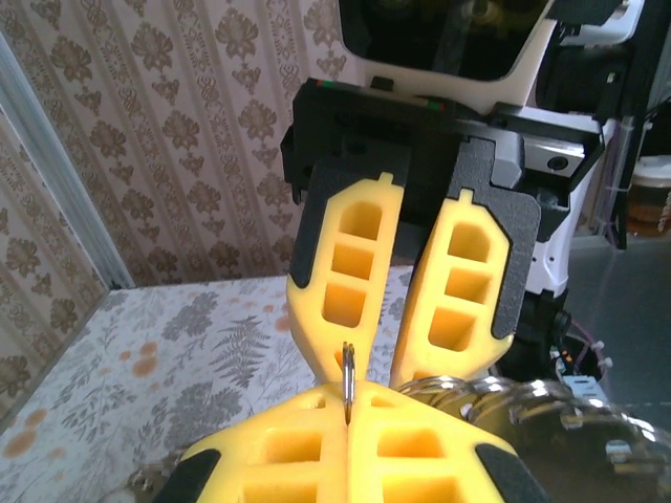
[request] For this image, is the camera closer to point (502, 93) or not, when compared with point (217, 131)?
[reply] Yes.
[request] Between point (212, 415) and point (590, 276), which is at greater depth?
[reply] point (590, 276)
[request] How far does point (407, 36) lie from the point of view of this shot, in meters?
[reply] 0.09
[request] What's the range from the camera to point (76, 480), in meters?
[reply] 0.51
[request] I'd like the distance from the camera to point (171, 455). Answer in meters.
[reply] 0.53
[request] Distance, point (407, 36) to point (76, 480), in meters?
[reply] 0.64
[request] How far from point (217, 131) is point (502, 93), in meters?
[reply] 0.67
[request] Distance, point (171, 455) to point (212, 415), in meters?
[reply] 0.07
